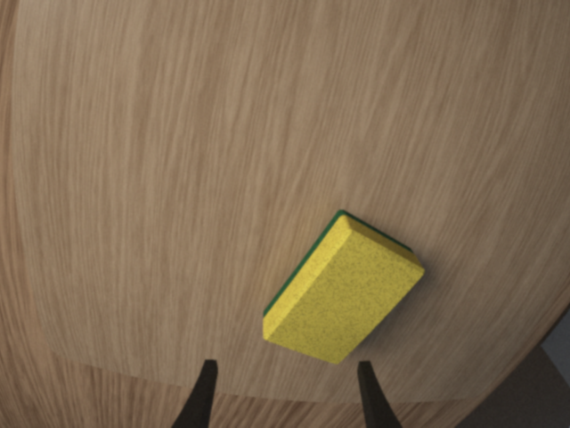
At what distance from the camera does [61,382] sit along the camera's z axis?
10.23 inches

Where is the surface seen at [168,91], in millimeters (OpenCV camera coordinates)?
(-57, -59, 157)

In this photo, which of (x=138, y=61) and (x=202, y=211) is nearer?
(x=138, y=61)

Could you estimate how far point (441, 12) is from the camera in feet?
0.47

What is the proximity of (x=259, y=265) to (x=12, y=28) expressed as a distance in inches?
7.95

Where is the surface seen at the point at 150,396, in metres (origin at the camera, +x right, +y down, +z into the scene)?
(-0.119, 0.159, 0.264)

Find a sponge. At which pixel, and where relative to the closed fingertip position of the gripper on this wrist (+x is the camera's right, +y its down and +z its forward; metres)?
(340, 290), offset (0.029, -0.028, 0.036)

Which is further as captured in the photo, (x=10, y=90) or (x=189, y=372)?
(x=189, y=372)

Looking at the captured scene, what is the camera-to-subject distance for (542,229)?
20.4 centimetres

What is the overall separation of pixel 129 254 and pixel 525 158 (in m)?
0.25

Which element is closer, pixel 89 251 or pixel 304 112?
pixel 304 112

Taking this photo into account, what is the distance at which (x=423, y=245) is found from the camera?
0.20 metres

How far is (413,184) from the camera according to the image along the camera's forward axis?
0.18 meters

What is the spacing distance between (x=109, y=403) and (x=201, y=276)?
0.643 feet

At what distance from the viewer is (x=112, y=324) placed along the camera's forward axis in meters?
0.22

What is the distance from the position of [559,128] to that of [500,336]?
0.593 feet

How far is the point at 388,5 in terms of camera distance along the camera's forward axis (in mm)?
142

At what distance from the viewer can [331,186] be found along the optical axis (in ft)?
0.60
